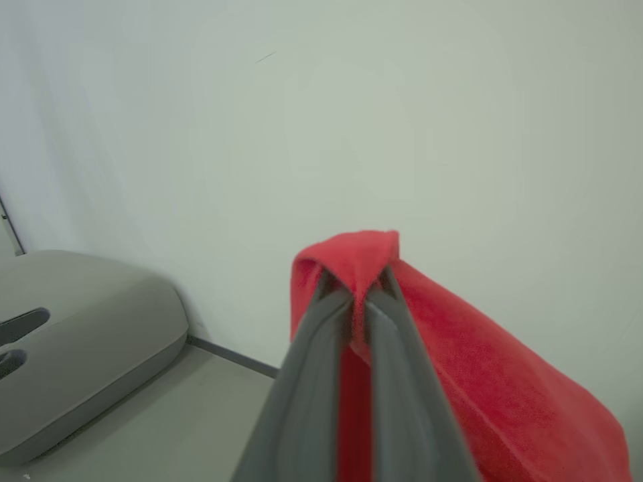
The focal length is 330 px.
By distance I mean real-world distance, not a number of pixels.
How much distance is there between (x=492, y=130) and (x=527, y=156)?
0.136 feet

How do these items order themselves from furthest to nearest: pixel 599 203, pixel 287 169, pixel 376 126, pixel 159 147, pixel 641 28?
pixel 159 147, pixel 287 169, pixel 376 126, pixel 599 203, pixel 641 28

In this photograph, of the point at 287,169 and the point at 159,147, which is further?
the point at 159,147

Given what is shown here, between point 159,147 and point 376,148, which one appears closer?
point 376,148

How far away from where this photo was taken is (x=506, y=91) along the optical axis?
0.29m

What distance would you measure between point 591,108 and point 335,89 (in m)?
0.25

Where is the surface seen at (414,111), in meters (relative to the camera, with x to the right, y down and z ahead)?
(0.100, -0.137, 0.343)

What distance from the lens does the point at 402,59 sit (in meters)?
0.33

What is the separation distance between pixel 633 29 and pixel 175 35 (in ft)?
1.66

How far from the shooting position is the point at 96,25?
0.54 metres

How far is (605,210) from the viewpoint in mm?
294

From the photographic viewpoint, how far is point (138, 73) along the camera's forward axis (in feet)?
1.73

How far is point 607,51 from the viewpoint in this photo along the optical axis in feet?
0.81

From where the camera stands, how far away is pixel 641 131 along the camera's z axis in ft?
0.84

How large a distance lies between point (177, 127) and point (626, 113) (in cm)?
55.7

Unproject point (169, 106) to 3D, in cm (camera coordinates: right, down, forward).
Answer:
(-23.0, -20.6, 51.6)

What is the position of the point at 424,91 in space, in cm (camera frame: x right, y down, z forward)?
(10.6, -15.3, 32.9)

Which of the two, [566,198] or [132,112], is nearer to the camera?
[566,198]

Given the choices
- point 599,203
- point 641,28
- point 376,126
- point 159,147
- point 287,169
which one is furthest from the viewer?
point 159,147

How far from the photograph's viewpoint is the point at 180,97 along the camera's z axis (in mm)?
496

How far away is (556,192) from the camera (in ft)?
0.99

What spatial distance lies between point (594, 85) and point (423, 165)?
163 mm

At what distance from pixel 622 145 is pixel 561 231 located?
0.09 m
